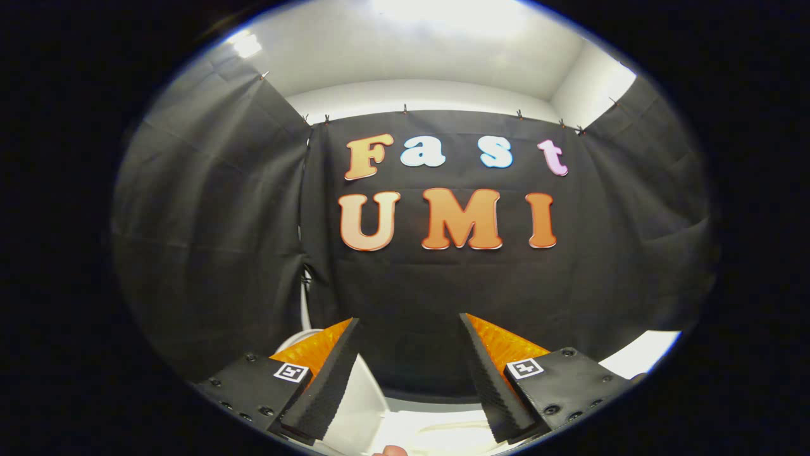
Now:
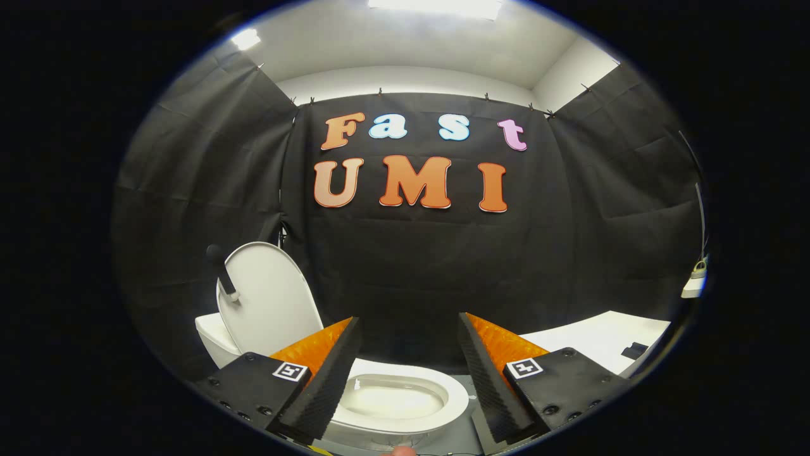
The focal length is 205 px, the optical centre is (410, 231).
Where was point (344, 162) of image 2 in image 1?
[376, 196]
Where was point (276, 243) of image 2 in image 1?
[299, 289]
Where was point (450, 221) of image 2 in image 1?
[501, 262]
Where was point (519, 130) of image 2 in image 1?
[558, 152]
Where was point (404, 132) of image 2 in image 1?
[441, 158]
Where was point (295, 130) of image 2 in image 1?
[311, 154]
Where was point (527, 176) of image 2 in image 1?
[572, 204]
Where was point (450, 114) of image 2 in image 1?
[489, 136]
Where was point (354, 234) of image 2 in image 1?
[393, 280]
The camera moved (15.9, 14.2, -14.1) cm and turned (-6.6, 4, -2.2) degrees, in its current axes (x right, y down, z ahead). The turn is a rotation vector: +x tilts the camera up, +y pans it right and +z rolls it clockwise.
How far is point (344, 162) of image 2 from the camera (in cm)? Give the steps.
Same point in image 1: (376, 196)
Lens distortion: too large to triangulate
Depth by eye ≈ 113.2 cm
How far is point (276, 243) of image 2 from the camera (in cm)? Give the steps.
Same point in image 1: (299, 289)
Lens distortion: too large to triangulate
Depth by eye ≈ 110.2 cm
